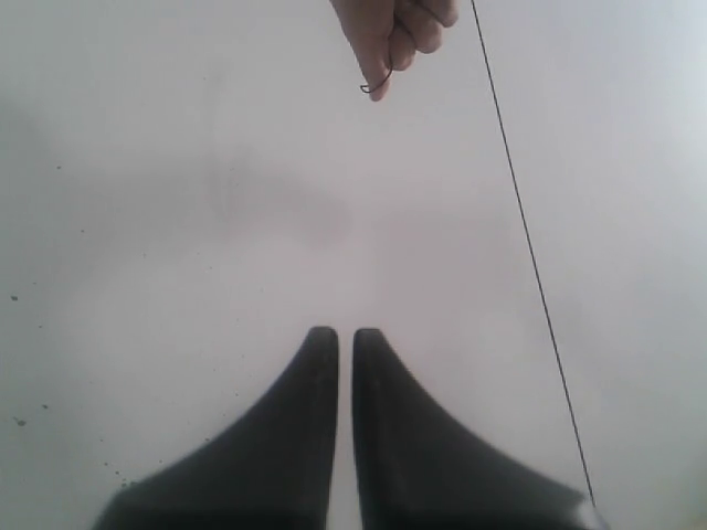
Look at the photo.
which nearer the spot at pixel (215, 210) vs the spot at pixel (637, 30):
spot at pixel (215, 210)
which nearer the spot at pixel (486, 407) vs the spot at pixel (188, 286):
spot at pixel (188, 286)
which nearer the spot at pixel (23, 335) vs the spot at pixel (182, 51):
spot at pixel (23, 335)
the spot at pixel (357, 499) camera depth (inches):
27.3
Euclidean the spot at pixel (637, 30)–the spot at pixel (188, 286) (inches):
39.2
